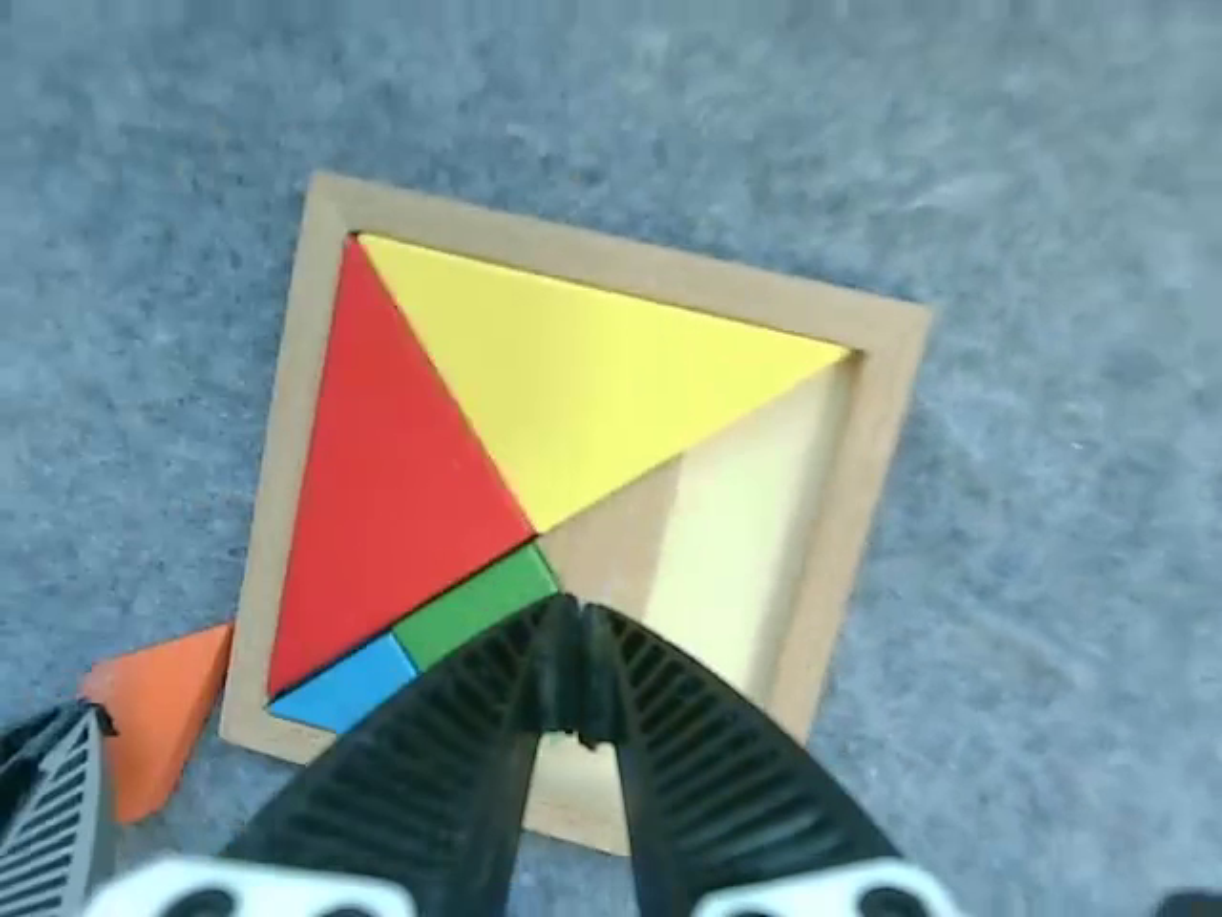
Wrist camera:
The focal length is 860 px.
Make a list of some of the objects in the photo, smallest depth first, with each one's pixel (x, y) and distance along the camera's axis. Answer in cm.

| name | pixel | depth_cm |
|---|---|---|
| yellow triangle block | [575, 392] | 16.4 |
| wooden puzzle tray | [476, 415] | 16.7 |
| green block | [524, 575] | 17.1 |
| red triangle block | [400, 501] | 17.2 |
| blue triangle block | [342, 694] | 18.0 |
| orange block | [159, 698] | 18.4 |

